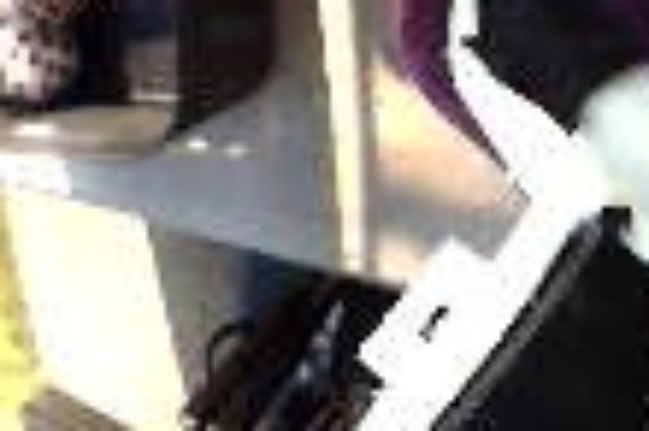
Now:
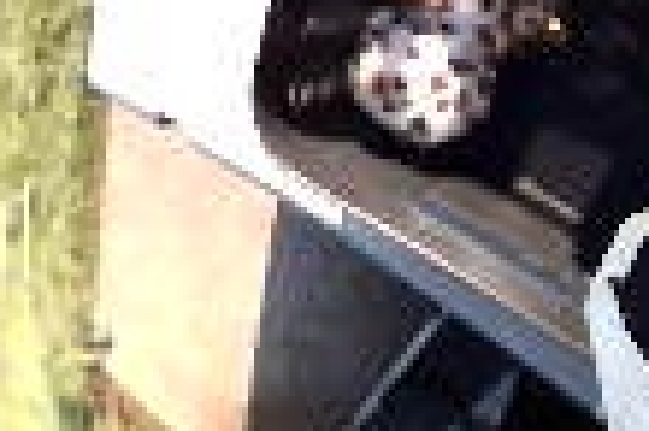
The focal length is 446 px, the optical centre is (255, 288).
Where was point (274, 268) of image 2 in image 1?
[167, 296]
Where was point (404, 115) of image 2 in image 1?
[8, 82]
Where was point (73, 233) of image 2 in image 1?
[6, 321]
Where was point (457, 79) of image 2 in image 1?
[24, 46]
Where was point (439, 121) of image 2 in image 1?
[25, 76]
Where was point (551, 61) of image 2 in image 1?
[111, 3]
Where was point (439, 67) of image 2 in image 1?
[12, 44]
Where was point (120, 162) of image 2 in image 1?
[24, 242]
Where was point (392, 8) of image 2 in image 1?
out of view
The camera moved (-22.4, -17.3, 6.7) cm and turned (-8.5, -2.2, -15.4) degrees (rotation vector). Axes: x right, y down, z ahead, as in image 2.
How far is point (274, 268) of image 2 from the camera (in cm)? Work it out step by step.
In image 1: (167, 296)
Lens distortion: small
With the camera's turn undone = (167, 296) rotated by (8.5, 2.2, 15.4) degrees = (193, 209)
Parallax in x = 193 - 274 = -81 px
Pixels from centre = 193 - 255 = -62 px
Depth = (focal length · move right - pixels from centre · move ahead) / parallax = (446 · (-22.4) - (-62) · 6.7) / (-81) = (-9990.4 - (-415.4)) / (-81) = -9575 / (-81) = 118.2 cm
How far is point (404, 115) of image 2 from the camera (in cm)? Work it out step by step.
In image 1: (8, 82)
Lens distortion: too large to triangulate
Depth by eye ≈ 24.2 cm
